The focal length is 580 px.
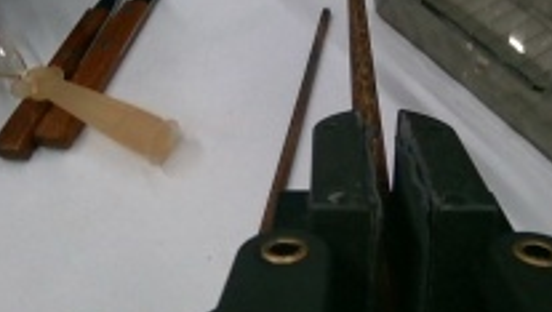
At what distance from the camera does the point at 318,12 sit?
304 mm

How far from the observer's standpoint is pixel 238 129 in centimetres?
26.3

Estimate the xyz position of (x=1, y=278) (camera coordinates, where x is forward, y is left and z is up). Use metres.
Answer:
(0.238, 0.106, -0.047)

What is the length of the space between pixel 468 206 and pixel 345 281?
0.058 feet

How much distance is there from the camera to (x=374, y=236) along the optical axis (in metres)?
0.072

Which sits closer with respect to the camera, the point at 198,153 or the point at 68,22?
the point at 198,153

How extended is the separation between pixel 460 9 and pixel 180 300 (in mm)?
164

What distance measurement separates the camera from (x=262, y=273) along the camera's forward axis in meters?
0.064

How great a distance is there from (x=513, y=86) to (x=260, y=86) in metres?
0.115

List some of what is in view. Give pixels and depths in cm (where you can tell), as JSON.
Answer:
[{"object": "amber plastic spoon", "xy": [86, 108], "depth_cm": 26.1}, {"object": "dark wooden chopstick", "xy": [364, 46]}, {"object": "knife", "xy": [116, 22], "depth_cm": 30.9}]

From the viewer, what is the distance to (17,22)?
0.336 m

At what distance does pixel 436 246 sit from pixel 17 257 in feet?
0.698

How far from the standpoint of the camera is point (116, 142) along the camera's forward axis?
271mm

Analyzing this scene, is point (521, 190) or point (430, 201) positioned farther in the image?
point (521, 190)

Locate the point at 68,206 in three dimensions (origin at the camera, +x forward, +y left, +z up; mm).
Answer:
(253, 87, -21)

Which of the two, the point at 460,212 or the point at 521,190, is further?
the point at 521,190

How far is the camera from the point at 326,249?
0.068 m

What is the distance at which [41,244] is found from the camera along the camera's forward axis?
244 mm
